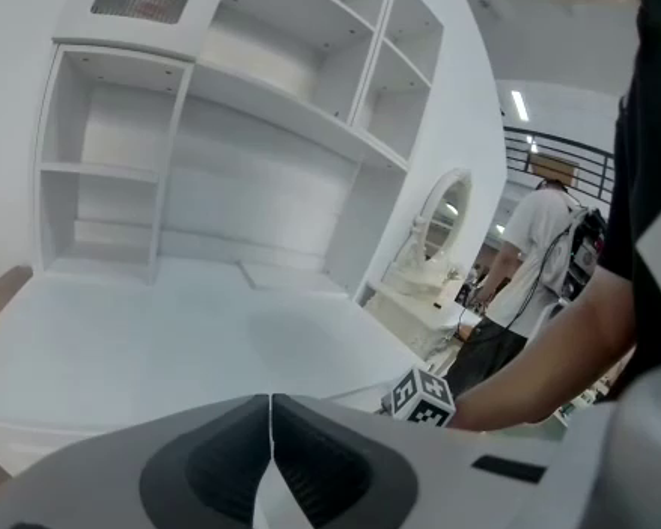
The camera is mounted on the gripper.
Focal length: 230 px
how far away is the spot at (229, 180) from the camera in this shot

67.8 centimeters

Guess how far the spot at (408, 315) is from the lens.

112.7 centimeters

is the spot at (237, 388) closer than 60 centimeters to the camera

yes

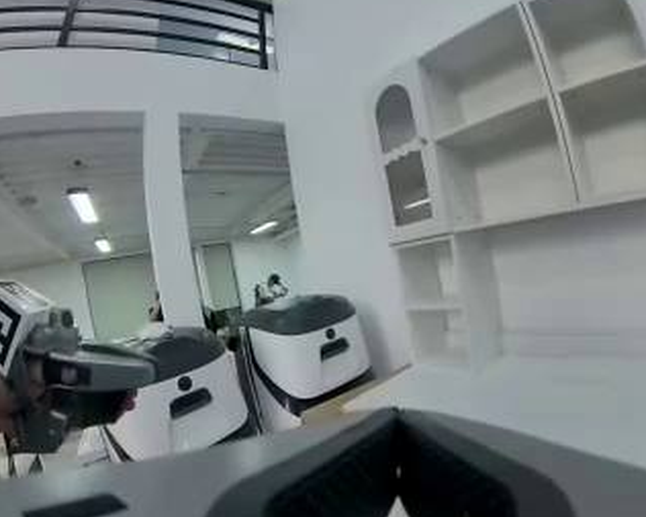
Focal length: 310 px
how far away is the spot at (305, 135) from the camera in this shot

204.5 centimeters

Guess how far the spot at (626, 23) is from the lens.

50.5 centimeters

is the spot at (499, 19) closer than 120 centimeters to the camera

yes

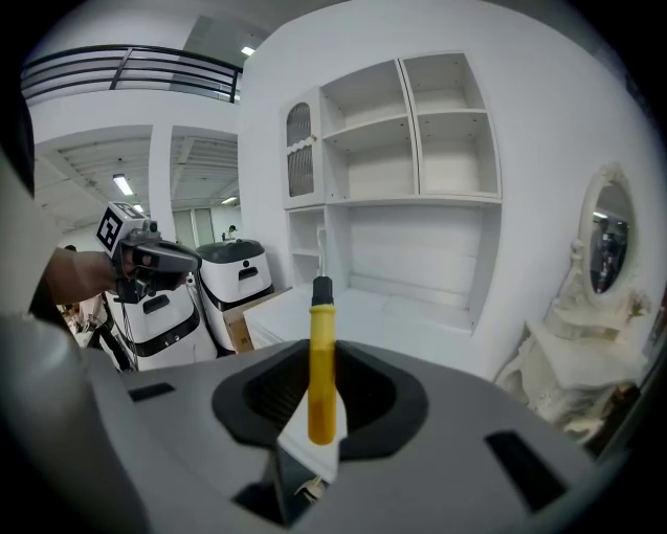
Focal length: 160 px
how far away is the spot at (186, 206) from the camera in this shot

402.4 centimeters

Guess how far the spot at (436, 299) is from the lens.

75.0 centimeters

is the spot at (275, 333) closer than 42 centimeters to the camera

no

